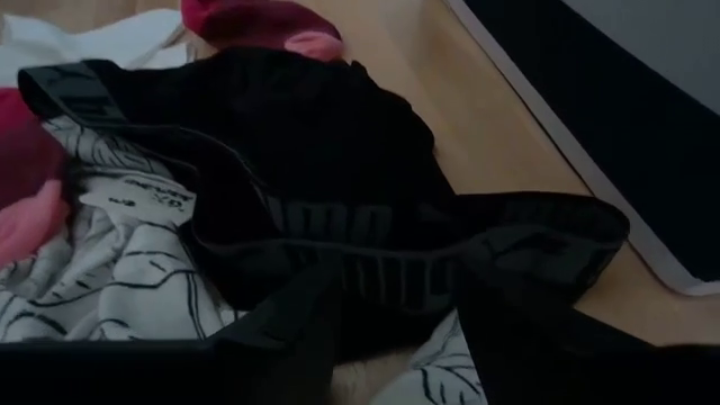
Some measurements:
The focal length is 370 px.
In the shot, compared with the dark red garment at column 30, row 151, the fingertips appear lower.
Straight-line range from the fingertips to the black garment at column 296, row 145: 7.6 centimeters.
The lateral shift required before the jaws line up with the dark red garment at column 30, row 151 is 17.7 centimeters left.
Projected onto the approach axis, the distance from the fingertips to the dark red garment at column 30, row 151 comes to 8.4 centimeters.
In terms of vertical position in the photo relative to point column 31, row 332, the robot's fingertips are further up.
